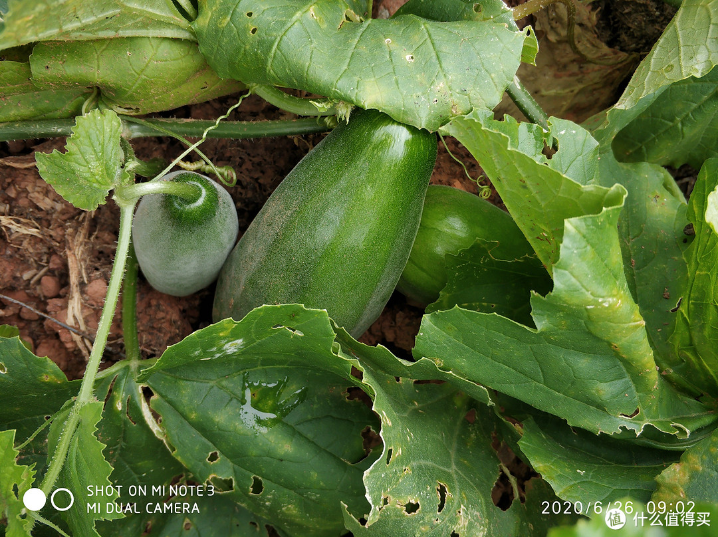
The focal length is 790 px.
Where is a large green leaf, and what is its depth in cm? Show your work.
Position in the image: (651, 244)
Edge pixels: (637, 162), (665, 367)
Size in the image = sqrt((665 - 637)^2 + (367 - 162)^2) = 207 px
True size: about 13.1 cm
Depth = focal length * true size / size in the image = 790 * 13.1 / 207 = 50.0 cm
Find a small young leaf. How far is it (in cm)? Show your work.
Position in the image: (87, 161)
Edge pixels: (66, 199), (114, 113)
Size in the image = sqrt((114 - 66)^2 + (199 - 113)^2) = 98 px
True size: about 5.2 cm
Depth = focal length * true size / size in the image = 790 * 5.2 / 98 = 41.9 cm
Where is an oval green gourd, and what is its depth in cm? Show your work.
Position in the image: (335, 225)
Edge pixels: (217, 320), (423, 131)
Size in the image = sqrt((423 - 217)^2 + (320 - 131)^2) = 280 px
True size: about 17.2 cm
Depth = focal length * true size / size in the image = 790 * 17.2 / 280 = 48.5 cm
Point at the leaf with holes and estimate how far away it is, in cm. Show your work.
Position in the image: (536, 178)
Edge pixels: (459, 117), (582, 215)
Size in the image = sqrt((582 - 459)^2 + (215 - 117)^2) = 157 px
True size: about 8.0 cm
Depth = focal length * true size / size in the image = 790 * 8.0 / 157 = 40.3 cm
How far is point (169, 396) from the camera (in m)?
0.47
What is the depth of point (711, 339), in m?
0.44
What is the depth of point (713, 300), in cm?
43.4
